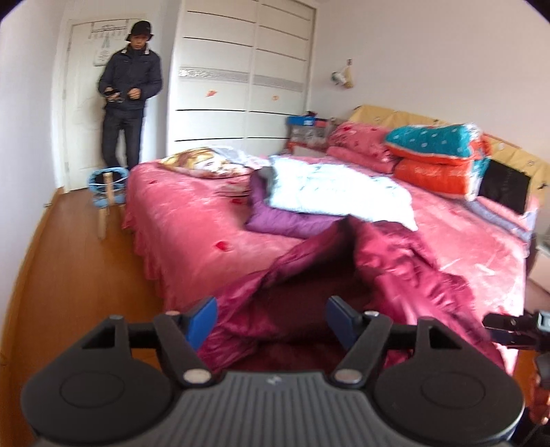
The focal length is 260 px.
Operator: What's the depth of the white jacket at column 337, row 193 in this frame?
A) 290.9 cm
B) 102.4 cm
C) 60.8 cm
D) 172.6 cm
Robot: C
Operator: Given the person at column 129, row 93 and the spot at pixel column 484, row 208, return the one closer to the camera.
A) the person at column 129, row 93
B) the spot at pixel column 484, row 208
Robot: B
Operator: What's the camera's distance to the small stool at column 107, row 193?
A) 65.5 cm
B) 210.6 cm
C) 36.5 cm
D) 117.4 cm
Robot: D
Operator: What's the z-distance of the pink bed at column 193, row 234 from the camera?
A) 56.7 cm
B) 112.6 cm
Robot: A
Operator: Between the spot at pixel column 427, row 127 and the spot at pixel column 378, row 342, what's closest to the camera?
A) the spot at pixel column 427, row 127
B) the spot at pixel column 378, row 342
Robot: B
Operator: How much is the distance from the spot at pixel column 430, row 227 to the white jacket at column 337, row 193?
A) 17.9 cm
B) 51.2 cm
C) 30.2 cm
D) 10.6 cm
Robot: B
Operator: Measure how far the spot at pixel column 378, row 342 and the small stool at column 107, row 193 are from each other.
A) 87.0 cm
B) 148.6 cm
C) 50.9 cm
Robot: B
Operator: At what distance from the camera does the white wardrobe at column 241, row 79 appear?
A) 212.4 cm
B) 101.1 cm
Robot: A
